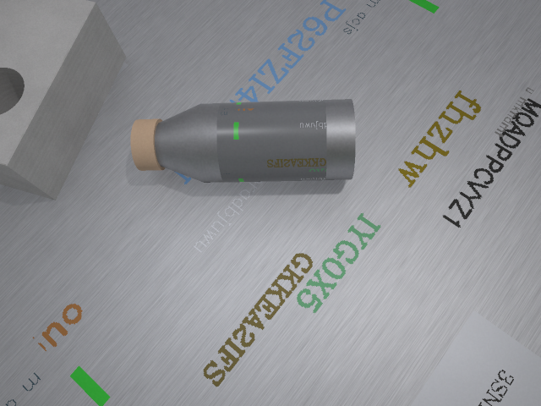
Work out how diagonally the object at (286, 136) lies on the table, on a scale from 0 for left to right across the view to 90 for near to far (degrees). 0
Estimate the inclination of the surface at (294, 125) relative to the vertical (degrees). 83
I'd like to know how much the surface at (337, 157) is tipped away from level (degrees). 53
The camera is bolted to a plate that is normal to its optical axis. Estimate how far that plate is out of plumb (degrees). 69
